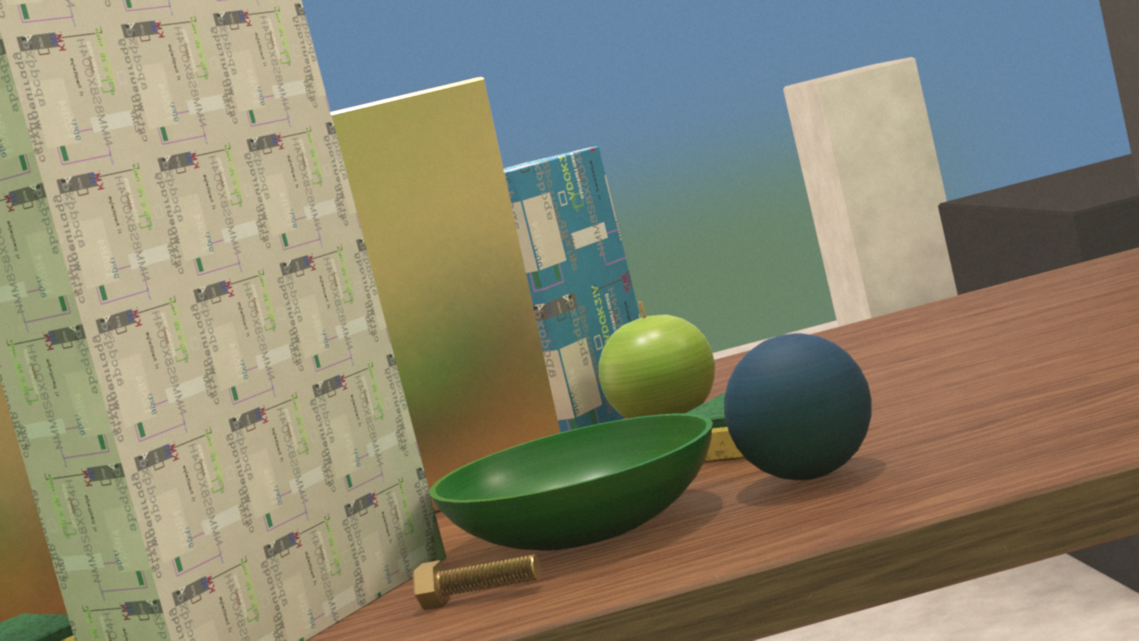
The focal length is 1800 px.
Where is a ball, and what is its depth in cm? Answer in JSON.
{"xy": [797, 407], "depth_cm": 83.5}
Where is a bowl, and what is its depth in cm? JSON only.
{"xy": [582, 501], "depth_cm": 81.1}
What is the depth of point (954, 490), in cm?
78.4
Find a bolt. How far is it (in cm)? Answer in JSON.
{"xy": [470, 579], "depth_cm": 79.8}
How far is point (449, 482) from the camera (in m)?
0.902
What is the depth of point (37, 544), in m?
0.918
